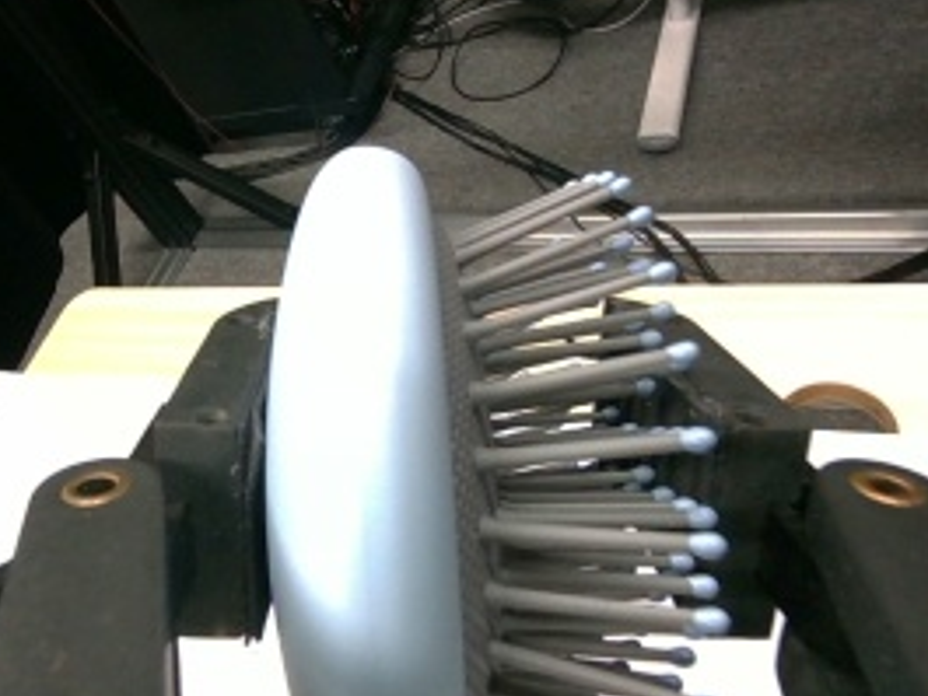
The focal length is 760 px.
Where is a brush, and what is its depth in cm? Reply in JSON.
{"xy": [495, 589], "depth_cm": 7.8}
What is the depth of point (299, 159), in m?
1.74
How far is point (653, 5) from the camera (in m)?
1.65
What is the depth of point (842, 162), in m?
1.22
